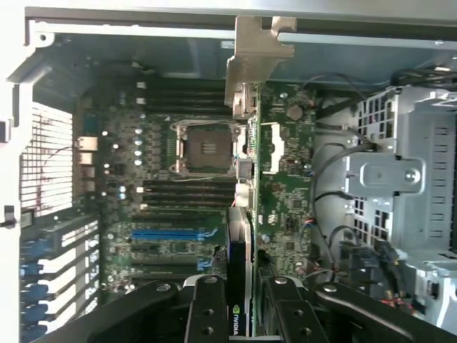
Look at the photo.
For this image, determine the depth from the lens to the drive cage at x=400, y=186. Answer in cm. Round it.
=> Roughly 31 cm.
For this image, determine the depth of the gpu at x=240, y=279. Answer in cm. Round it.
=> Roughly 13 cm.
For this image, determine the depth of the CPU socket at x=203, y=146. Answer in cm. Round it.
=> Roughly 37 cm.
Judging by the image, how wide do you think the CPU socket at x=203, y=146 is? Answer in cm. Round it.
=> 8 cm wide.
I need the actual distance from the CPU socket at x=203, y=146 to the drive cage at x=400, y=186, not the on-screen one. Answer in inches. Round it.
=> Looks like 9 in.
